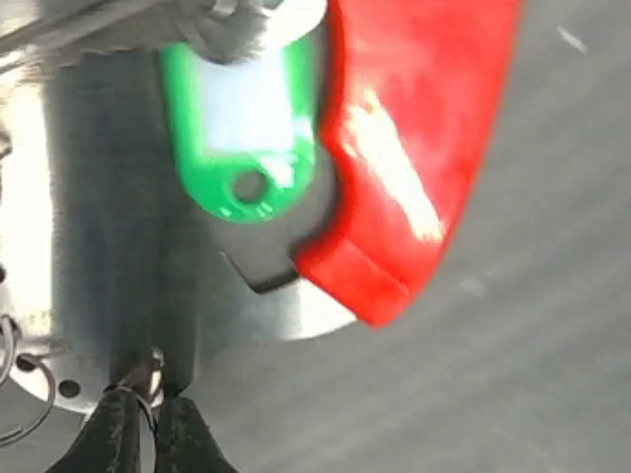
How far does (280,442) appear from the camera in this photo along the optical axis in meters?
0.150

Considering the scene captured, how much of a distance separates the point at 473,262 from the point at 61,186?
0.070 metres

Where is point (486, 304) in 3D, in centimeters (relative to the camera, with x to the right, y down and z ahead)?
(2.9, 1.2, 14.4)

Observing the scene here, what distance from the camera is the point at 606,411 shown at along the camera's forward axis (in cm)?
15.7

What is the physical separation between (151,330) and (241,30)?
53 millimetres

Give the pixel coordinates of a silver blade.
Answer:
(68,30)

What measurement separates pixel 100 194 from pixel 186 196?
1.4cm

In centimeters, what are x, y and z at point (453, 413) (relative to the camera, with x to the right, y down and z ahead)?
(2.5, 3.3, 15.3)

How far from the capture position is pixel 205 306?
13.7 cm

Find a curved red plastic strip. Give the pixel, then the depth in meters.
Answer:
[409, 85], 0.122 meters

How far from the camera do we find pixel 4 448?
14.2 cm

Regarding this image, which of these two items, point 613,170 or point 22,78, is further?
point 613,170

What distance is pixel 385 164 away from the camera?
0.127 meters

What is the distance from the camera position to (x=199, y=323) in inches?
5.43

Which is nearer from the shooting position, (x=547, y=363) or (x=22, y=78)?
(x=22, y=78)

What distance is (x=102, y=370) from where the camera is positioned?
0.138m

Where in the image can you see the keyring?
(45, 387)

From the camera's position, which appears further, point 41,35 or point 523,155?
point 523,155

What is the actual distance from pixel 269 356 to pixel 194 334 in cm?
1.4

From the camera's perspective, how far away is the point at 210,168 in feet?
0.408
